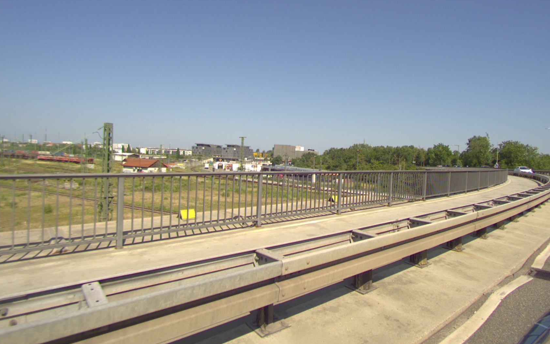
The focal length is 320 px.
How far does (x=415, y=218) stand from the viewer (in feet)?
24.4

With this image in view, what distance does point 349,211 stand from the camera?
7873mm

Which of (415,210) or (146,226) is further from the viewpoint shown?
(146,226)

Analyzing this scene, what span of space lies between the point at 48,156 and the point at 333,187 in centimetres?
1669

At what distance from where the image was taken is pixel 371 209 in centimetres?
841

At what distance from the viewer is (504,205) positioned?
6.82 meters

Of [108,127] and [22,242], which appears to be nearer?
[108,127]

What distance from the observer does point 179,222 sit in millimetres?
45027

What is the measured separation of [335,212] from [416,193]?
3.93m

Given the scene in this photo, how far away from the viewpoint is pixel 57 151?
17.8 metres

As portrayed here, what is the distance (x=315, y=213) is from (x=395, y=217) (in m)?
1.89

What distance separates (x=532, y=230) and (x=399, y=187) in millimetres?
3251

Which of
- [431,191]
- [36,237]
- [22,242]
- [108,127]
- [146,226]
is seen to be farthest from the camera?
[146,226]

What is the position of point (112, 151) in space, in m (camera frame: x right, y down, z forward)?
(-10.06, -1.23, 20.48)

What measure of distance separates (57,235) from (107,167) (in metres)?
22.1

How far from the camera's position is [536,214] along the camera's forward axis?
8.85 meters

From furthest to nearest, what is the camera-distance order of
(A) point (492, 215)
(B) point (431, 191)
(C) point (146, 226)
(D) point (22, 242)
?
(C) point (146, 226) → (D) point (22, 242) → (B) point (431, 191) → (A) point (492, 215)

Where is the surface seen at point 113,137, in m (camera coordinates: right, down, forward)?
(-10.00, -2.07, 20.37)

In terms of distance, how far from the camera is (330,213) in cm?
753

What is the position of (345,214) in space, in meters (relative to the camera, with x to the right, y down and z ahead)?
(1.65, 0.96, 7.50)

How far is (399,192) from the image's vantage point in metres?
9.36

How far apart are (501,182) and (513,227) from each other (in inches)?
642

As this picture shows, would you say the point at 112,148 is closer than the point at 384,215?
No
